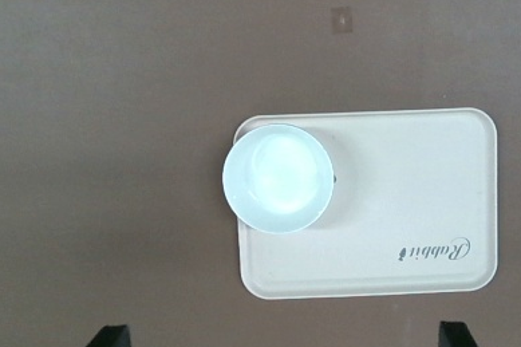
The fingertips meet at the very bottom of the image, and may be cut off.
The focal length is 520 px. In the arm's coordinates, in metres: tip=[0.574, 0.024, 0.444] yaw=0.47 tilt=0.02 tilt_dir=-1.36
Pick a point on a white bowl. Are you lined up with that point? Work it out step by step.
White bowl: pixel (279, 172)
Where the gripper would land: (313, 153)
Gap right in the picture ≈ -0.040 m
Gap up in the picture ≈ -0.023 m
Picture right, in the arm's axes = (cos(yaw), sin(yaw)) = (cos(0.47), sin(0.47)) = (0.892, 0.453)
Picture up, in the arm's axes = (-sin(yaw), cos(yaw)) = (-0.453, 0.892)
Move = gap right × picture right + gap up × picture up = -0.040 × (0.892, 0.453) + (-0.023) × (-0.453, 0.892) = (-0.025, -0.039) m
New position = tip + move = (0.574, 0.024) + (-0.025, -0.039) = (0.549, -0.015) m
Distance to move = √((-0.025)² + (-0.039)²) = 0.046 m
Lined up (within 0.02 m)? 0.046 ≥ 0.02, so no
